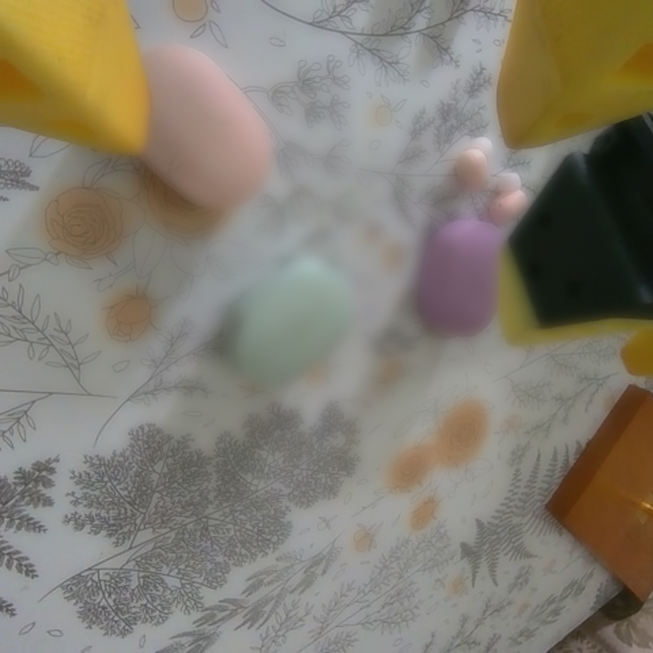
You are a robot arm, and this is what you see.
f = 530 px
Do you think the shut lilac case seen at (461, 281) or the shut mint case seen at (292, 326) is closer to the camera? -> the shut mint case
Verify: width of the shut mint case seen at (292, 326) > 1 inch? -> yes
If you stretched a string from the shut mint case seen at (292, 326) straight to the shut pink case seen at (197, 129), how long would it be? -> ~3.3 inches
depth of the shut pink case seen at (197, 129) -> ~7.1 inches
